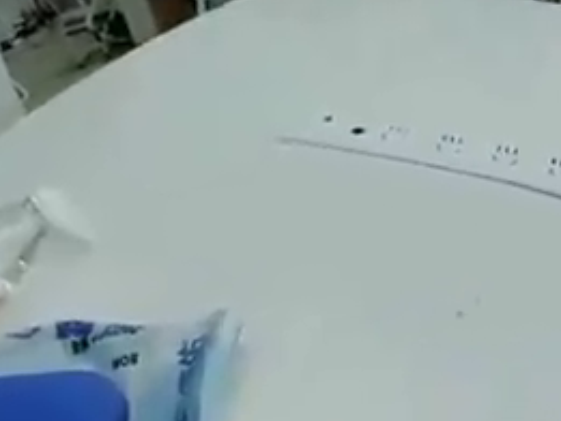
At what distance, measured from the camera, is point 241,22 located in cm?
73.7

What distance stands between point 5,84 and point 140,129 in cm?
175.2

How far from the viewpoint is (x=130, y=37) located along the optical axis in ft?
13.23

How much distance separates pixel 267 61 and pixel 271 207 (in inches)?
11.74

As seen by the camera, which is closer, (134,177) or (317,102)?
(134,177)

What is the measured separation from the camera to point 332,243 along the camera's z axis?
9.70 inches

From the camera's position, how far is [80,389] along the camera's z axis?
0.581 ft

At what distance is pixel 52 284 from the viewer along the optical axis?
0.26 m

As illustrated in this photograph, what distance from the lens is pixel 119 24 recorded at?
3990 mm

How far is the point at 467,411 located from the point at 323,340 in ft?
0.24

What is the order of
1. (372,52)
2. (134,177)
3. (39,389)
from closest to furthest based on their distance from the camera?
(39,389) < (134,177) < (372,52)

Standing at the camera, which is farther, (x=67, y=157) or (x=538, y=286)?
(x=67, y=157)

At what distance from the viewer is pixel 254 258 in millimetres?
247

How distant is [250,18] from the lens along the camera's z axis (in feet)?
2.46

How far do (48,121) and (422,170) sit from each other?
47.7cm

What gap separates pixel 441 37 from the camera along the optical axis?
0.51 metres

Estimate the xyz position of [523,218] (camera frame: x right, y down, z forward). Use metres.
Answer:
(0.143, 0.000, 0.237)

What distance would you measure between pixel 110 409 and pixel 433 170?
23.5 cm

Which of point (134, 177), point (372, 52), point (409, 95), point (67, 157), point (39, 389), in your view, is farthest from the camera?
point (372, 52)

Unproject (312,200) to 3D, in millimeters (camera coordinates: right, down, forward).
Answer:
(20, -6, 281)

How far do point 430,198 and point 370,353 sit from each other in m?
0.12

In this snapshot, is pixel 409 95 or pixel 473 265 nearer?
pixel 473 265

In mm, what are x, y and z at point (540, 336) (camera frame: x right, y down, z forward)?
(121, 50, 175)
